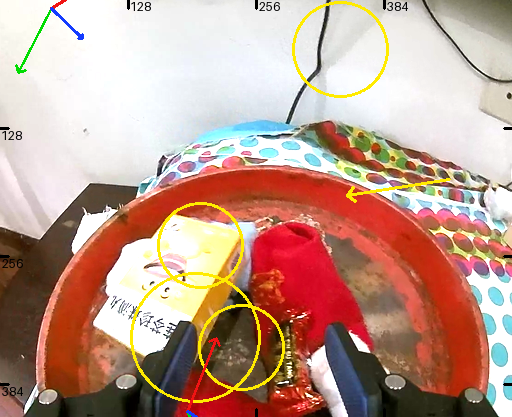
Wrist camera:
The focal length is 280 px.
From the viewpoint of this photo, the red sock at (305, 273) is 16.8 cm away.
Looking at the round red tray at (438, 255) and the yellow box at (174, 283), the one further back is the round red tray.
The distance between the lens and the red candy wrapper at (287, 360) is 13.5 cm.
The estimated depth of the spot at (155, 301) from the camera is 12.8 cm.
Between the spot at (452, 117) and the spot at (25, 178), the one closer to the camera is the spot at (452, 117).
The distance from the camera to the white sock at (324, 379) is 13.1 cm.
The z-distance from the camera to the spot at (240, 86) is 40.7 cm.
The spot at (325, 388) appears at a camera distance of 12.7 cm.
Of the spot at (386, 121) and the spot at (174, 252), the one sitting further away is the spot at (386, 121).
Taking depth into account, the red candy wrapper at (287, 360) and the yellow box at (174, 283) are 7.4 cm apart.
